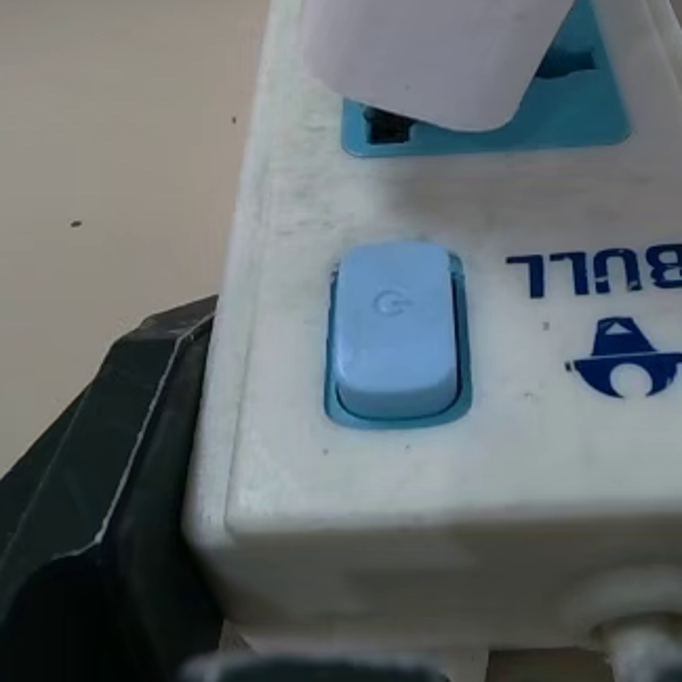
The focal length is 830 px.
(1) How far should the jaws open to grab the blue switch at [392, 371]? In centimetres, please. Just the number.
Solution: 1.1
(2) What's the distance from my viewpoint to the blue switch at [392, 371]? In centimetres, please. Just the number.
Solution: 6.9
